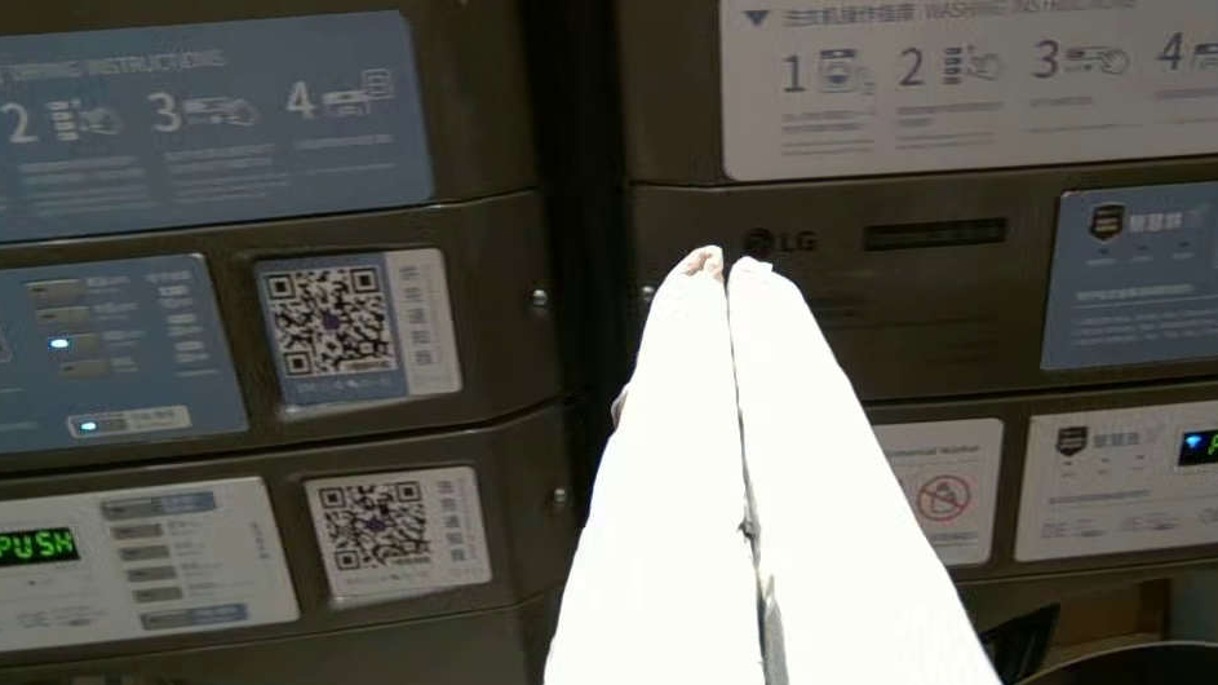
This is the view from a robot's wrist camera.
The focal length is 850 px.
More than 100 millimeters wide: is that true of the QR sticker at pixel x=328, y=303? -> No.
